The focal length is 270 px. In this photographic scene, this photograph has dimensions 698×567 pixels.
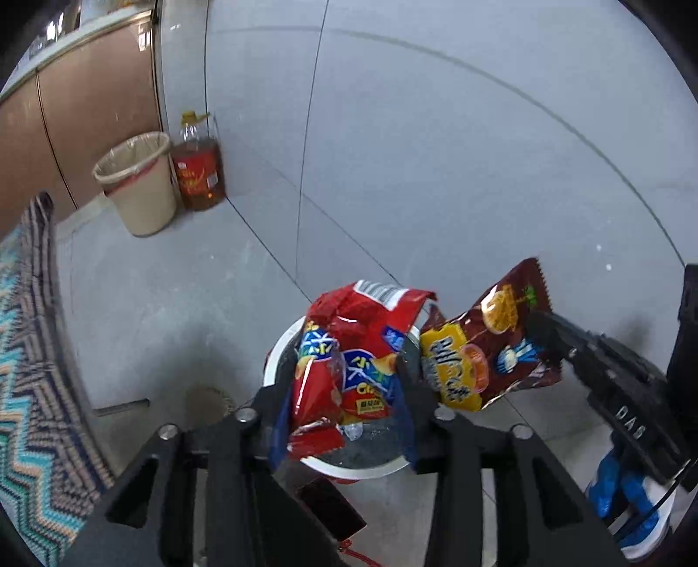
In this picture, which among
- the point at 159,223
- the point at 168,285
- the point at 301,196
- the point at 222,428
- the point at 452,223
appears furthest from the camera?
the point at 159,223

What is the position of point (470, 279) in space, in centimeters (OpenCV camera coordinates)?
(14.2, -1.5, 28.2)

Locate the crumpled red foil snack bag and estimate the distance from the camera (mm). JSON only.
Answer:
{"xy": [350, 350], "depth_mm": 102}

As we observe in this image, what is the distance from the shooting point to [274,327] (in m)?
0.637

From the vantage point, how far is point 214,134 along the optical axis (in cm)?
66.3

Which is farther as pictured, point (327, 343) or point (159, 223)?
point (159, 223)

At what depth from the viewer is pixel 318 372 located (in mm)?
92

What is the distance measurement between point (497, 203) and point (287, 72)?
0.375 m

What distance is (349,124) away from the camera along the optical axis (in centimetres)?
29.8

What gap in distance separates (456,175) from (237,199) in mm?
731

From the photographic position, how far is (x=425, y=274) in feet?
1.097

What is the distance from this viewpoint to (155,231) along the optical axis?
0.720 meters

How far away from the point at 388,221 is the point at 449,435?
0.306 m

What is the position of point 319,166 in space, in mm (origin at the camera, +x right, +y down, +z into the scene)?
(-41, -200, 389)

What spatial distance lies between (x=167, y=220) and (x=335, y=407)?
926 mm

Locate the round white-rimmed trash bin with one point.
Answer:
(278,361)

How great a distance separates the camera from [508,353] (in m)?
0.135

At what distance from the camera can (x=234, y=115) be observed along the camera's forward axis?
0.522 metres

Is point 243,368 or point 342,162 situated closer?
point 342,162
